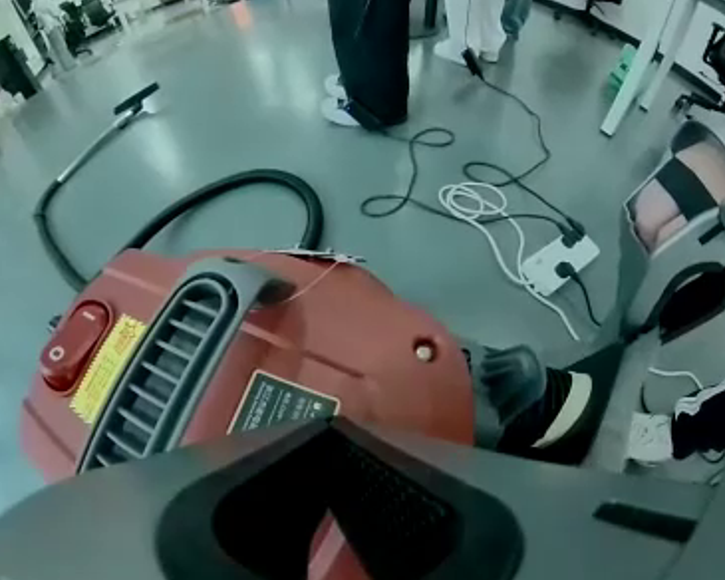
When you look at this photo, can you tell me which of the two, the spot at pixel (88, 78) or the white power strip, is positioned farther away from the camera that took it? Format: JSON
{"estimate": "spot at pixel (88, 78)"}
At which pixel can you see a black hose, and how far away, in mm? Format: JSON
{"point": [183, 207], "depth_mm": 711}
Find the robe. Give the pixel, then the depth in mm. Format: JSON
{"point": null, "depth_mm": null}
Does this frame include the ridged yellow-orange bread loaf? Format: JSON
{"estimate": false}
